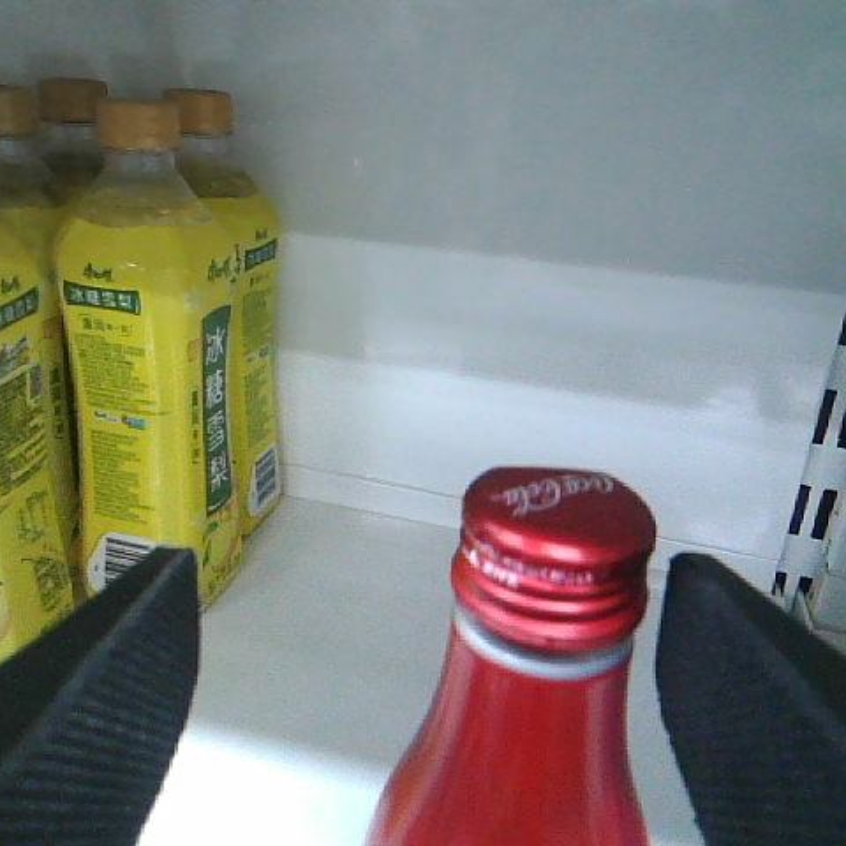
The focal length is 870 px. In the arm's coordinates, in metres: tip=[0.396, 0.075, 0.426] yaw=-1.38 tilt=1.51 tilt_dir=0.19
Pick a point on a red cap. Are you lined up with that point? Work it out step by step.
Red cap: pixel (556, 541)
Going straight down, the gripper lands at: (423, 769)
Offset right in the image ≈ 0.015 m
Offset up in the image ≈ -0.001 m
Image right, in the arm's axes = (cos(yaw), sin(yaw)) = (cos(-1.38), sin(-1.38)) = (0.190, -0.982)
Image up, in the arm's axes = (-sin(yaw), cos(yaw)) = (0.982, 0.190)
Move = offset right × image right + offset up × image up = 0.015 × (0.190, -0.982) + (-0.001) × (0.982, 0.190) = (0.002, -0.015) m
Goal = tip + move = (0.396, 0.075) + (0.002, -0.015) = (0.398, 0.060) m
Distance to move = √(0.002² + (-0.015)²) = 0.015 m
Lined up (within 0.02 m)? 0.015 < 0.02, so yes
